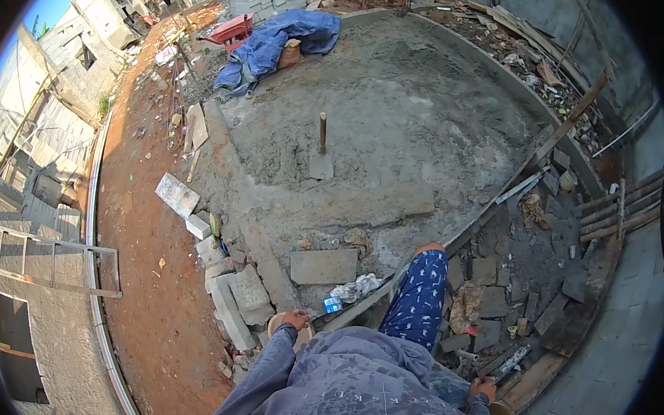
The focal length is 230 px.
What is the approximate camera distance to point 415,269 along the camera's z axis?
624mm

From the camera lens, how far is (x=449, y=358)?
47.17 inches

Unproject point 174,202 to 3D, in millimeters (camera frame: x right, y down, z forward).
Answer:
(-1519, -71, 1892)

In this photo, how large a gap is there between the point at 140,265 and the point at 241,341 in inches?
61.29

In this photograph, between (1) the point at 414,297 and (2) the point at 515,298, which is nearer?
(1) the point at 414,297

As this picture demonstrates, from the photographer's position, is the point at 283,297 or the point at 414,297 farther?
the point at 283,297

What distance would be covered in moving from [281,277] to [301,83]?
6.037ft

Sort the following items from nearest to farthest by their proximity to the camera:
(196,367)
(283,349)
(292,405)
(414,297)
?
(292,405), (283,349), (414,297), (196,367)

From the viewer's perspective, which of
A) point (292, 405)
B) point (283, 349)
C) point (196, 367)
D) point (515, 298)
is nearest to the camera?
point (292, 405)

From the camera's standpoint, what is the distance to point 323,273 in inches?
52.78

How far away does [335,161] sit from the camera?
5.535 feet

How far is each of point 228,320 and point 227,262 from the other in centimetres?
45.8

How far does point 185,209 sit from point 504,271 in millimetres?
2621

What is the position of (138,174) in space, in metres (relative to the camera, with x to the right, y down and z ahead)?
(-2.513, -0.476, 2.270)

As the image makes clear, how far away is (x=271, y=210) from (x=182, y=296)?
1138mm

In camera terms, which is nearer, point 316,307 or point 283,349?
point 283,349

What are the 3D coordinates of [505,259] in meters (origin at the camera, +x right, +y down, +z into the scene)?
(1.260, 0.356, 1.321)

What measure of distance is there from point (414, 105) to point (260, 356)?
2.132 meters

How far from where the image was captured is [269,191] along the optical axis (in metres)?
1.586

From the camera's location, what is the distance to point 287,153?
1.610 meters

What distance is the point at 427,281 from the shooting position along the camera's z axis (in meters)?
0.579

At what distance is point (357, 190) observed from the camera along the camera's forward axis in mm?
1528

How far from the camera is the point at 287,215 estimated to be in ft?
4.872
